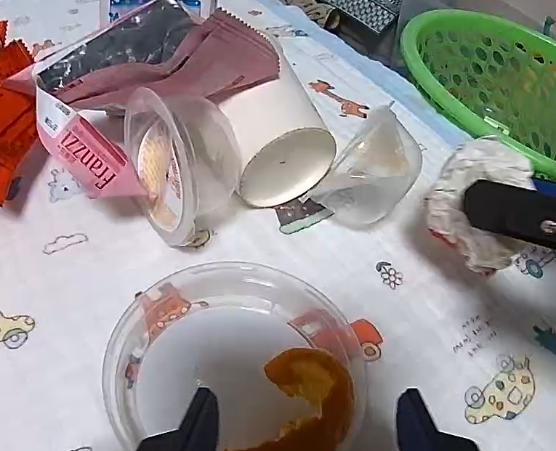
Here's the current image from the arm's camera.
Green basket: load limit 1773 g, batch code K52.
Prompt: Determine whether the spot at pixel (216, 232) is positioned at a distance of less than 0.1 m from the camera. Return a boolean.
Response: False

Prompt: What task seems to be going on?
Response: A robot or hand-held gripper seems to be clearing trash and food scraps off a table.

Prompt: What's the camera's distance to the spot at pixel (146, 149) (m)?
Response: 0.197 m.

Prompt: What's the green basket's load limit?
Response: 1773 g

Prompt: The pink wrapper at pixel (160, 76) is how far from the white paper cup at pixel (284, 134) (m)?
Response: 0.058 m.

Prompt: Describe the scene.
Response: A table with a white cartoon-print cover holds a pink wrapper, a white paper cup, clear plastic containers and a crumpled tissue. A clear round container with orange peel sits in front, near the dark gripper fingers. Part of a green plastic basket shows at the upper right.

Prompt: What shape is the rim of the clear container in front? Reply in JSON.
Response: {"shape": "round"}

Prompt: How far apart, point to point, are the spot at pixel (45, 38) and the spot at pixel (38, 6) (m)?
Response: 0.110 m.

